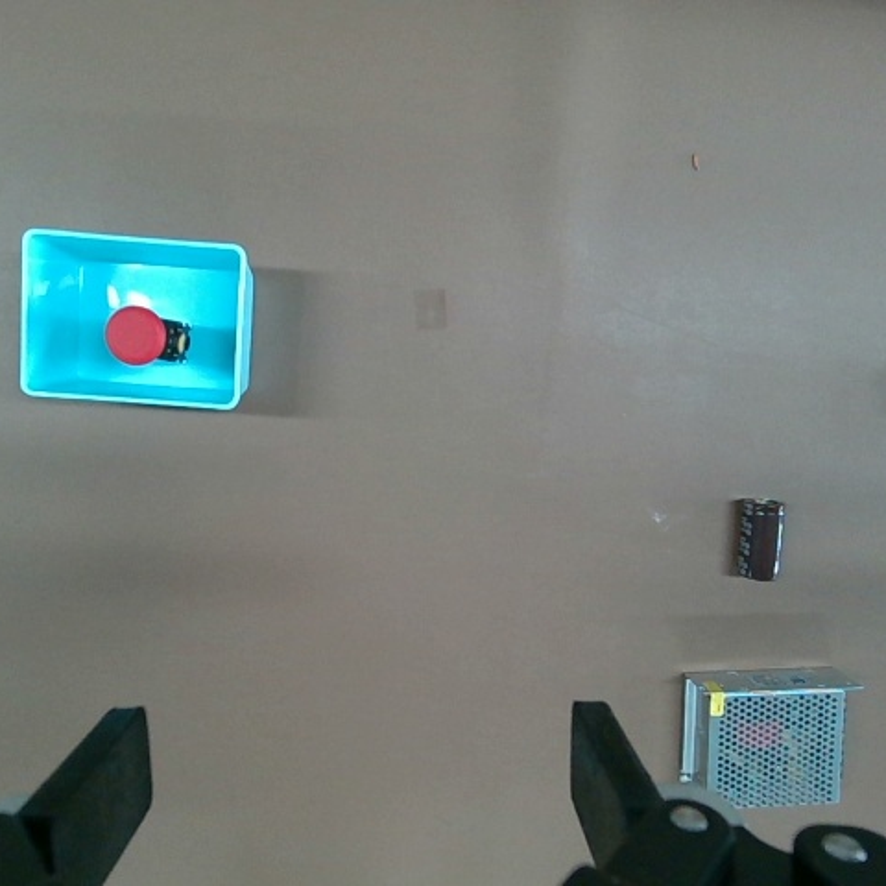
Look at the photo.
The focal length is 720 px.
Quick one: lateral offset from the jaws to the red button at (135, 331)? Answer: 16.7cm to the left.
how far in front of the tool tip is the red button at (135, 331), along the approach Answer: About 30.6cm.
